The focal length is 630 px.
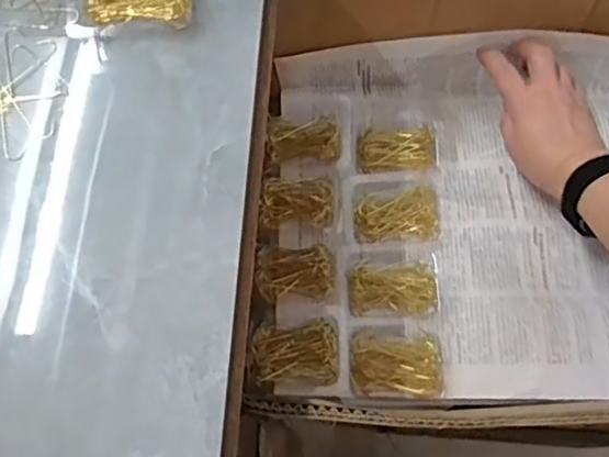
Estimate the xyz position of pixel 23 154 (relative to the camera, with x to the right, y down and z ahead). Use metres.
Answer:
(-0.181, -0.048, 0.401)

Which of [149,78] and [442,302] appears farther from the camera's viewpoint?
[442,302]

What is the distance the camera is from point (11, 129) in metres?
0.41

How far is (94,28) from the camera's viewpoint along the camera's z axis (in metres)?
0.43

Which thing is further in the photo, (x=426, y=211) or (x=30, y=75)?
(x=426, y=211)

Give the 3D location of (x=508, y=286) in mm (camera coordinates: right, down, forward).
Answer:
(181, 51, 568)

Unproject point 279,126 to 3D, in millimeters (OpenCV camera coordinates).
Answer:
(-25, -100, 625)

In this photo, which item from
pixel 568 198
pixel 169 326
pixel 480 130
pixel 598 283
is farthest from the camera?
pixel 480 130

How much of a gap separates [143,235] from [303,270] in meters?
0.22

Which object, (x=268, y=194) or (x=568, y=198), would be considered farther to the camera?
(x=268, y=194)

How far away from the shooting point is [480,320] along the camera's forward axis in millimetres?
558

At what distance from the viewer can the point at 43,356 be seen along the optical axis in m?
0.35

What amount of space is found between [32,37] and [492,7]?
0.39 meters

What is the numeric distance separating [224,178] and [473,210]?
0.966 feet

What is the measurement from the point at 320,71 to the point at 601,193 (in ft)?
0.96

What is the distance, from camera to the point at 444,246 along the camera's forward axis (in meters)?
0.58

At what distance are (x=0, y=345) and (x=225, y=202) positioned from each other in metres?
0.15

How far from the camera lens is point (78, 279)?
36.9 centimetres

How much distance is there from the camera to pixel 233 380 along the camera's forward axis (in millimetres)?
352

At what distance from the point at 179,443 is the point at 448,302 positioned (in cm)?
30.9

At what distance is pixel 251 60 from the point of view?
415 mm

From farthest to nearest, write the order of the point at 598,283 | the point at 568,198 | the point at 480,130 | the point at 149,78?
the point at 480,130, the point at 598,283, the point at 568,198, the point at 149,78

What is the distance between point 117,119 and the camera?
408 mm
